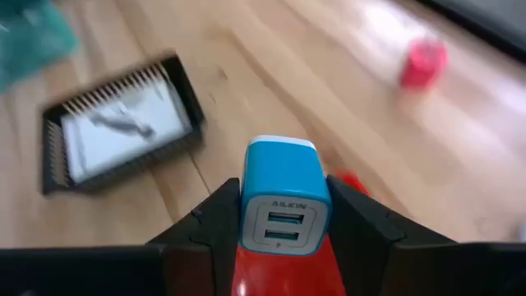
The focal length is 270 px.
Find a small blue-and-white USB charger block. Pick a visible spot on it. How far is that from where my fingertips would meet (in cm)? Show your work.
Where the fingertips would meet: at (287, 191), depth ≈ 10.9 cm
Small blue-and-white USB charger block: at (285, 204), depth ≈ 8.9 cm
Forward = object depth − fingertip depth = 8.9 − 10.9 = -2.0 cm
Right of the fingertips ≈ -0.3 cm
Down from the fingertips ≈ 0.1 cm
Distance = √(forward² + right² + down²) = √((-2.0)² + (-0.3)² + 0.1²) = 2.0 cm
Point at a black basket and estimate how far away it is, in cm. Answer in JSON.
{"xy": [163, 71], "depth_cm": 30.0}
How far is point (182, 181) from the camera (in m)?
0.275
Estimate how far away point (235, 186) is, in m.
0.096
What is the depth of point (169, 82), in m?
0.300
